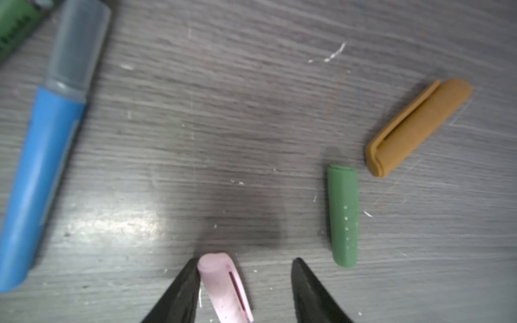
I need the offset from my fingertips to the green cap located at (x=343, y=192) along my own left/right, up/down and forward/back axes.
Right 2 in, up 1 in, forward 1 in
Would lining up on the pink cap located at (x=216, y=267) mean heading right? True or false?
False
